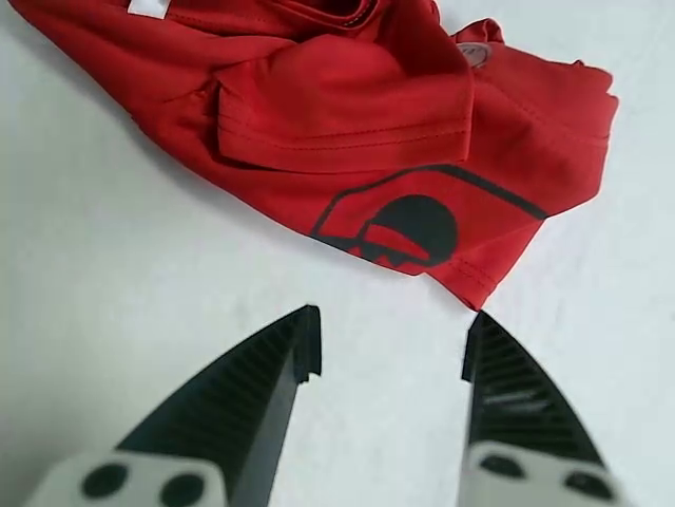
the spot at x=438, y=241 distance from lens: 7.8 inches
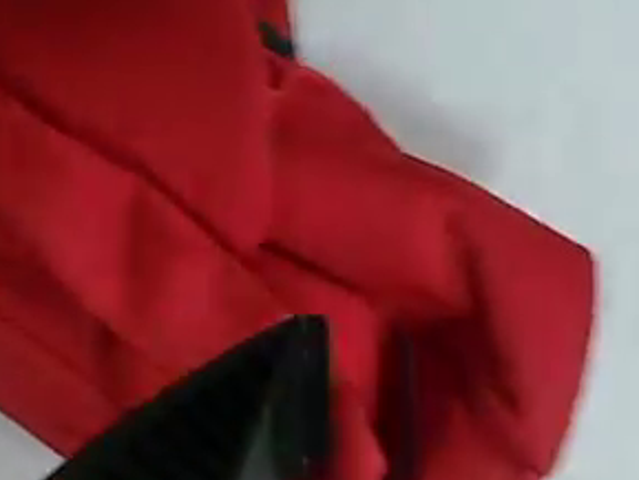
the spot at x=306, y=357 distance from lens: 5.0 inches
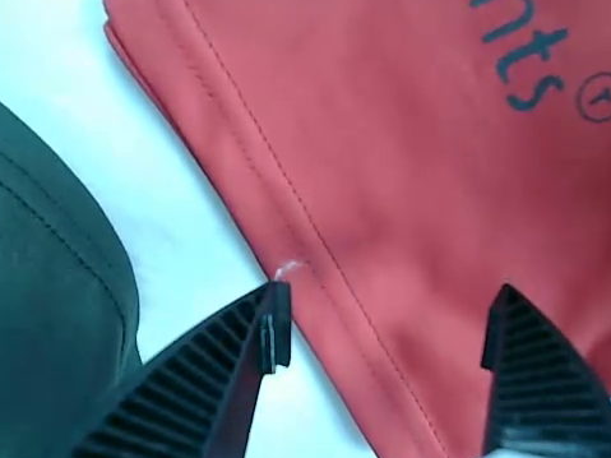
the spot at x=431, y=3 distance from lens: 5.2 inches
